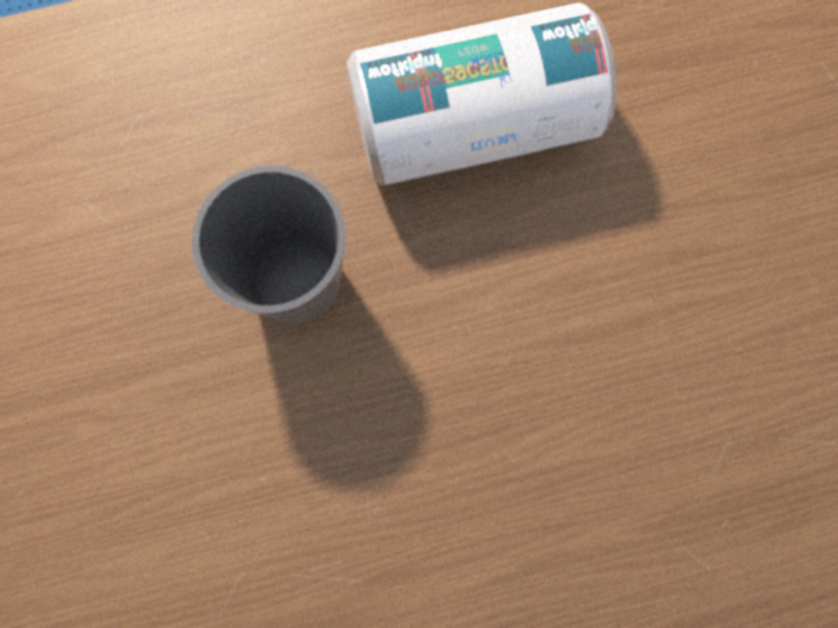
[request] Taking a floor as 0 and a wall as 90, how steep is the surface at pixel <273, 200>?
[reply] 82°
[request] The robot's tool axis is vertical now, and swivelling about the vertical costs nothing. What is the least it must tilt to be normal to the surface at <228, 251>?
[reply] 82°
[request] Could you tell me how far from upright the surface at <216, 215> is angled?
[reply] 8°
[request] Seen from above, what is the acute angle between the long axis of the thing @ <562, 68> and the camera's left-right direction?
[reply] 13°
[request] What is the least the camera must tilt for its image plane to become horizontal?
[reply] 11°
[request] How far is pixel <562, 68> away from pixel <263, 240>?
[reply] 16.7 centimetres
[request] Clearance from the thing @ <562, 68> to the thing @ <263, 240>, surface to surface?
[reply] 3.3 centimetres
